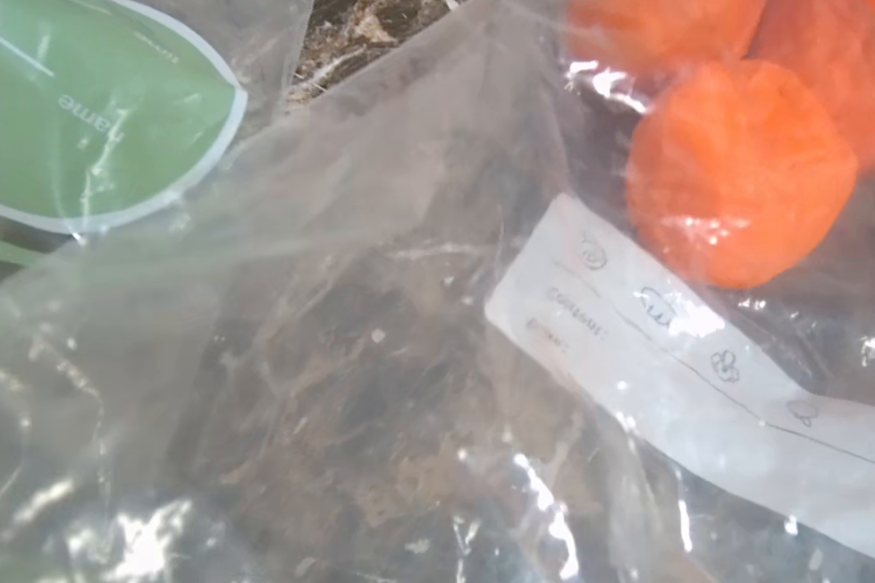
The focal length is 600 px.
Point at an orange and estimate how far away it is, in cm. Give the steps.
Position in the image: (742, 171)
Endpoints: (648, 246), (819, 104)
Span in pixels = sqrt((819 - 648)^2 + (246 - 104)^2) = 222 px
Real span: about 7.0 cm
Depth = focal length * real span / span in pixels = 600 * 7.0 / 222 = 18.9 cm
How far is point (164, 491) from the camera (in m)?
0.143
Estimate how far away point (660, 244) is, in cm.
19.2
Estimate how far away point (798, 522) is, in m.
0.179
